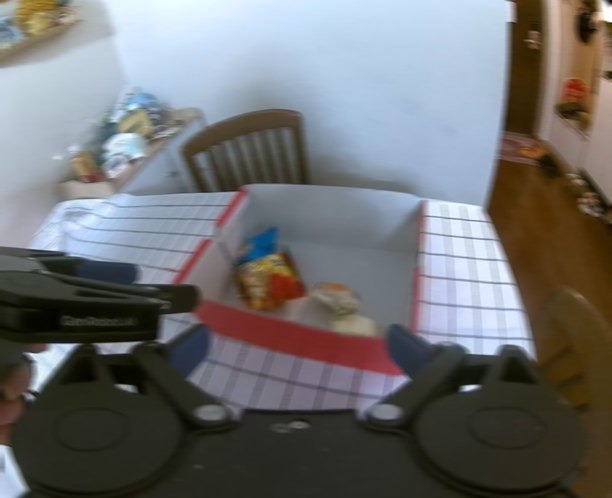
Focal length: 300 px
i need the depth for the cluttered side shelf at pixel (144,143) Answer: Approx. 90.9 centimeters
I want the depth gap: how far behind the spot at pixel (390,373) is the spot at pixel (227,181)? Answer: Approx. 79.4 centimeters
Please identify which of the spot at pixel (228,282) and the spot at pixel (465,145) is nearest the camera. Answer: The spot at pixel (228,282)
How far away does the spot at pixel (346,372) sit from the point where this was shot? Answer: Approx. 32.8 centimeters
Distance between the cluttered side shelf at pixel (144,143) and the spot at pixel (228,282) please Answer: Approx. 79.6 centimeters
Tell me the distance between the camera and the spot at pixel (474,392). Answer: Approx. 5.7 centimeters
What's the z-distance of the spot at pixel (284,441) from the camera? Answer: Approx. 4.8 centimeters
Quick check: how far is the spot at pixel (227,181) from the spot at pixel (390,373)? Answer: Approx. 98.1 centimeters
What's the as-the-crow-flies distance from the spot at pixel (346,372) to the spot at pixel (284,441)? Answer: Approx. 30.5 centimeters
